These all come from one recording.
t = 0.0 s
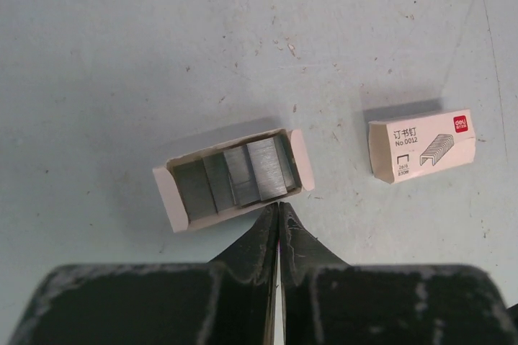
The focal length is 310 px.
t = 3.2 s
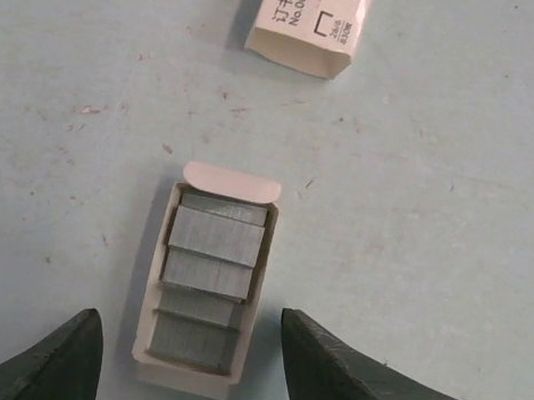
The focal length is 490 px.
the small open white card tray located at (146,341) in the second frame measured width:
3.5 cm
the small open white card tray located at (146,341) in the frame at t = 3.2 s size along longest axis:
6.9 cm
